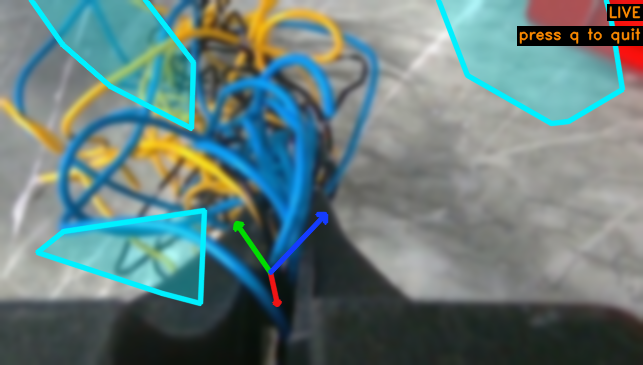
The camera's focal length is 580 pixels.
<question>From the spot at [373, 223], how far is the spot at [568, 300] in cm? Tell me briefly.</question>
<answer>Best guess: 6.3 centimetres.</answer>
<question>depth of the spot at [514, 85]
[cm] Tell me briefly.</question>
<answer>Looks like 17.6 centimetres.</answer>
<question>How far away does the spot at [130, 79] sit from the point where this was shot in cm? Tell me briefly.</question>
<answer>23.6 centimetres, roughly.</answer>
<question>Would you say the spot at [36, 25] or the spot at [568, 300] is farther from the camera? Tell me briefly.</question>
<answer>That's the spot at [36, 25].</answer>
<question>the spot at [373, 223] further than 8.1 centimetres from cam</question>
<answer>Yes.</answer>
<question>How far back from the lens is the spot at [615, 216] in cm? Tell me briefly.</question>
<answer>I'd say 16.6 centimetres.</answer>
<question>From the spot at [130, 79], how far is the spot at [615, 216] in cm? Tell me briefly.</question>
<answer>Looks like 18.5 centimetres.</answer>
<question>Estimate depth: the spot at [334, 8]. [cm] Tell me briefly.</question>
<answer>About 20.0 centimetres.</answer>
